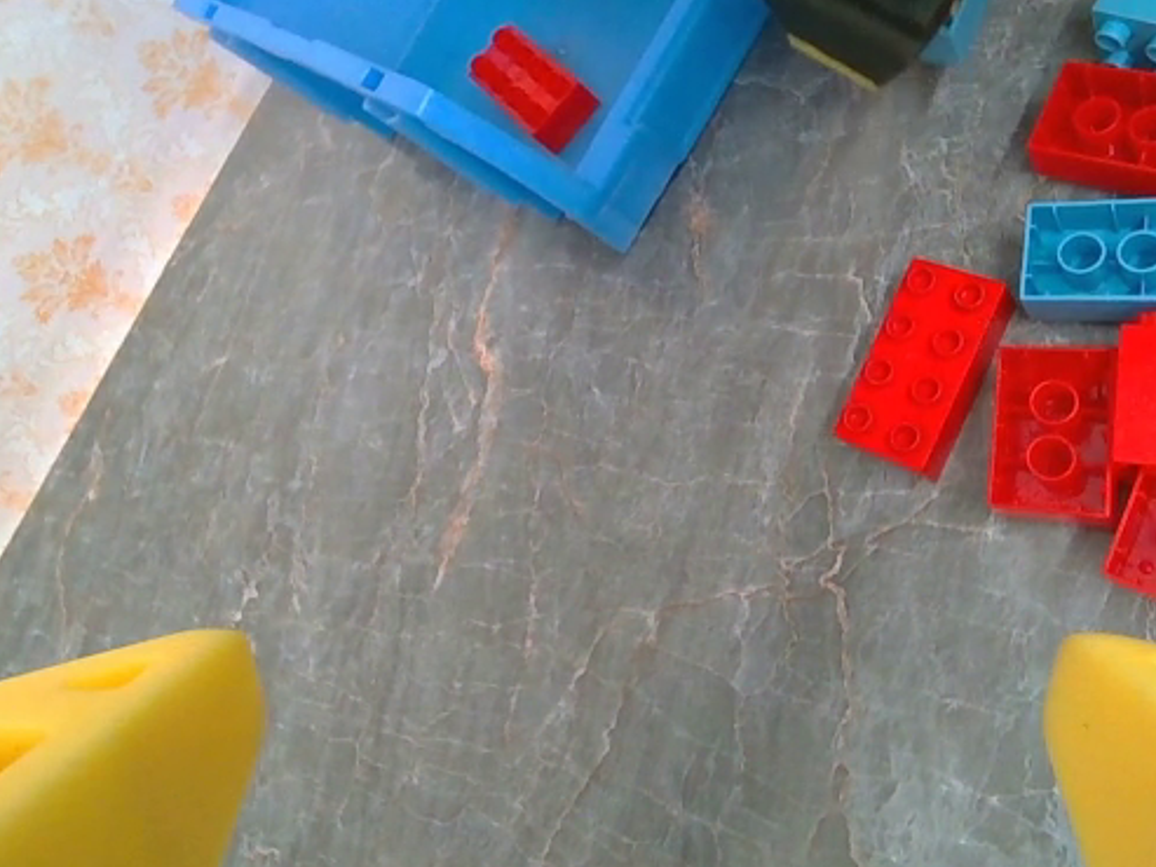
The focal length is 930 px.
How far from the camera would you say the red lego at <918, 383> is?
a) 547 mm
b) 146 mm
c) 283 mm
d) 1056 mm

c)

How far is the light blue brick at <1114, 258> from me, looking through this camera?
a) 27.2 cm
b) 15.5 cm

a)

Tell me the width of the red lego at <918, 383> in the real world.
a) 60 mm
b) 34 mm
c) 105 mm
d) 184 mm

b)

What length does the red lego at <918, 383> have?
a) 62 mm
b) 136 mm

a)

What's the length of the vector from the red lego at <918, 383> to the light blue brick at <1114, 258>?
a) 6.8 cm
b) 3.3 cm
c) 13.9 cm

a)

